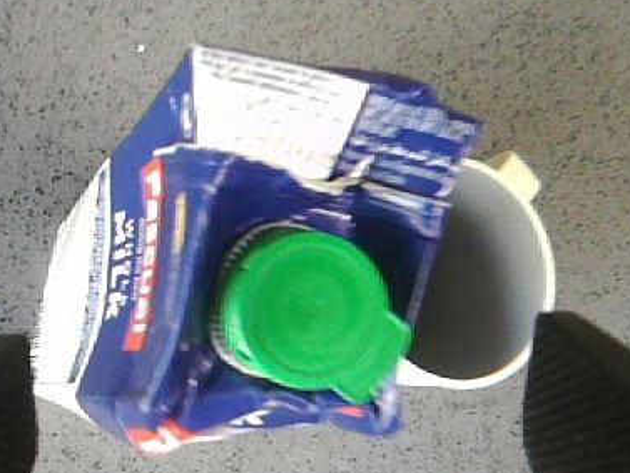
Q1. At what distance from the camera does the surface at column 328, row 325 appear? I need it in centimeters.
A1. Approximately 16.7 cm

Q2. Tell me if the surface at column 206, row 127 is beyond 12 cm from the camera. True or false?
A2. True

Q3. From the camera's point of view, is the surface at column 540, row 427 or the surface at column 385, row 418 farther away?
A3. The surface at column 385, row 418

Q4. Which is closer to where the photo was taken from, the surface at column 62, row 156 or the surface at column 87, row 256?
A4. The surface at column 87, row 256

